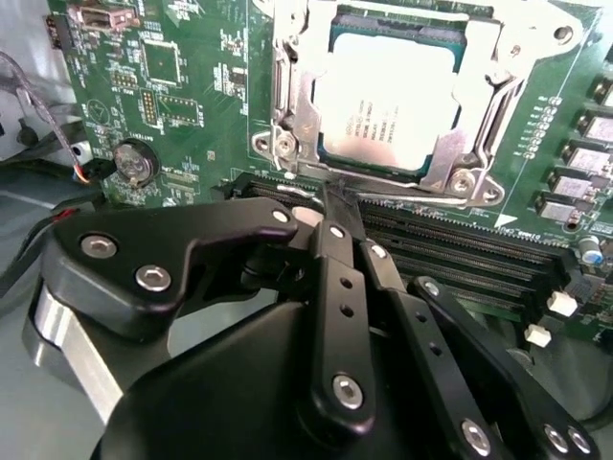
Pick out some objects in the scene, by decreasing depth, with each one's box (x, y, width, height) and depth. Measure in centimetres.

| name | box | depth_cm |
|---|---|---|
| black RAM slot | [217, 174, 367, 143] | 16.0 |
| green motherboard | [49, 0, 564, 339] | 15.5 |
| cylindrical capacitor | [579, 236, 24, 28] | 13.8 |
| metal CPU socket bracket | [252, 0, 331, 206] | 11.2 |

